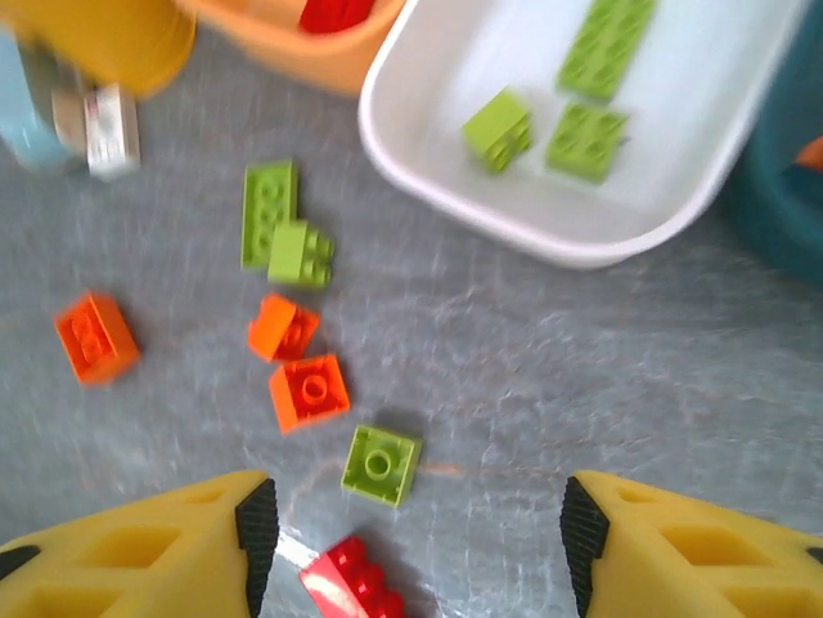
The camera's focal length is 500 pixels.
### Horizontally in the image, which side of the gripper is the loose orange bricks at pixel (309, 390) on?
left

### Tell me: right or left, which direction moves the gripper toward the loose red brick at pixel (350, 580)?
left

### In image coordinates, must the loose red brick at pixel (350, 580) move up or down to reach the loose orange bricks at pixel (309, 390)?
up

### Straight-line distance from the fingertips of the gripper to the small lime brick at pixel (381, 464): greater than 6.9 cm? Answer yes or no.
yes

